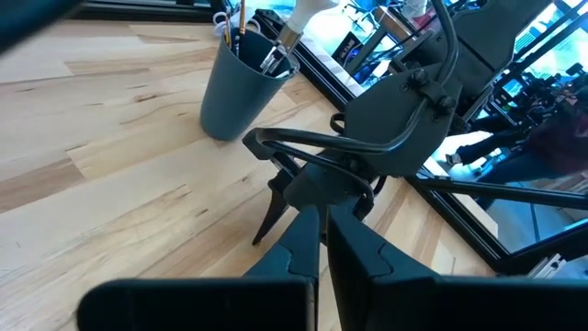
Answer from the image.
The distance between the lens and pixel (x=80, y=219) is 25.1 cm.
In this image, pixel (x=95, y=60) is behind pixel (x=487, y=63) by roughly 11.1 cm.
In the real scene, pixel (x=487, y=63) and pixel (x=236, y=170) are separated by 28.4 cm, point to point.
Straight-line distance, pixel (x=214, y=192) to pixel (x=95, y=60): 22.2 cm.
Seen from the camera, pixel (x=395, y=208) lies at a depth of 52.1 cm.
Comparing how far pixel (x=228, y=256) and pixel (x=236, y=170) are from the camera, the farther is pixel (x=236, y=170).
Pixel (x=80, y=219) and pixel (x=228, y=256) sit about 13.4 cm from each other.
